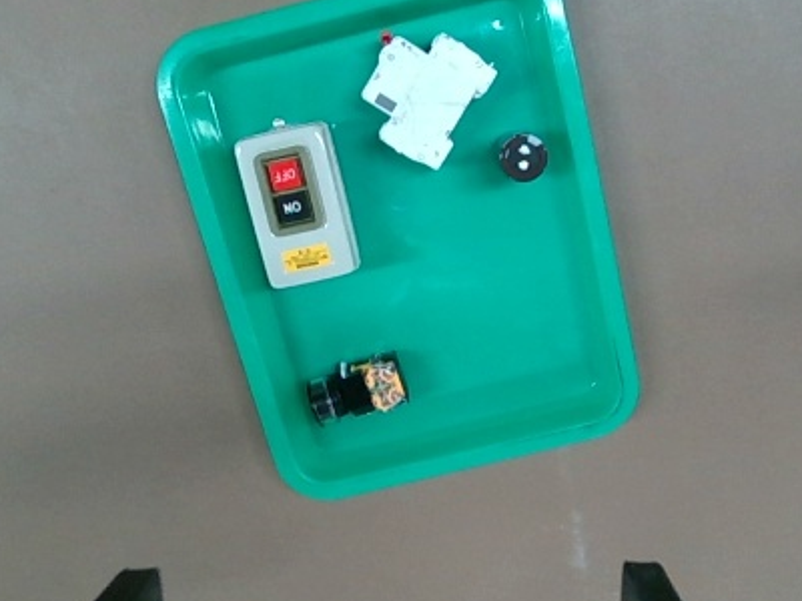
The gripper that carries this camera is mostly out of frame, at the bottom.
What's the sideways correction so the jaws line up with the green tray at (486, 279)?
(1) right 0.038 meters
(2) left 0.038 meters
Answer:
(1)
Give the along-axis distance from the fingertip plane to the green tray.
(1) 0.573 meters
(2) 0.836 meters
(3) 0.393 meters
(4) 0.269 meters
Answer:
(3)
